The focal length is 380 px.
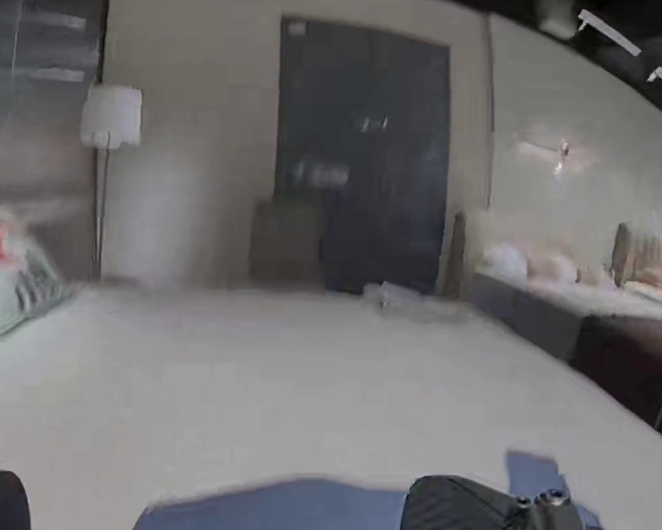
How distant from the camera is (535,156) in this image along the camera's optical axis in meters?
3.310

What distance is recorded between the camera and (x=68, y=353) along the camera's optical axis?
0.633m

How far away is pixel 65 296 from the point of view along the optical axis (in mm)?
920

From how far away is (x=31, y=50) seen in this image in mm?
1359

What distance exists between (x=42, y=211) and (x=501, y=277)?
301.0 cm

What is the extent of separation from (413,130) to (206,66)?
169.6cm

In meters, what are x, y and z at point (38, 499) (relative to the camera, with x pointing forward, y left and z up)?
(0.271, 0.305, -0.261)

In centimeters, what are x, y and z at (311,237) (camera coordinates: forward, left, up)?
(205.9, 10.3, 14.9)

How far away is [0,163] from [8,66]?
0.501m

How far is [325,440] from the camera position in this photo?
0.515 meters

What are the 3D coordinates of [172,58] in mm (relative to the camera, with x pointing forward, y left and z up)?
(2461, 1091, 1624)

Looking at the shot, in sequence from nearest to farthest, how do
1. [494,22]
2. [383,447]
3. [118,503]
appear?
[118,503] < [383,447] < [494,22]

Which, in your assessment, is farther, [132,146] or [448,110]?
[448,110]

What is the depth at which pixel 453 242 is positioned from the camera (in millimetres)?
3212

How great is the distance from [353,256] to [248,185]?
1000mm

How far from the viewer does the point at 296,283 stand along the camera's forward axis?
2000 millimetres

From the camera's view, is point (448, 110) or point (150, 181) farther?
point (448, 110)

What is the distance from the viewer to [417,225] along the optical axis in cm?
317.6

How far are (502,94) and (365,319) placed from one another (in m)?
3.040

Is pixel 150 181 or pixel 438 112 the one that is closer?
pixel 150 181

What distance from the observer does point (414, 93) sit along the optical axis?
297.8 cm

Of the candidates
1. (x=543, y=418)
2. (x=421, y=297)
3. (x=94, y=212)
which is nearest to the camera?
(x=543, y=418)

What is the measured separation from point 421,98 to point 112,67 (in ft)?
8.100
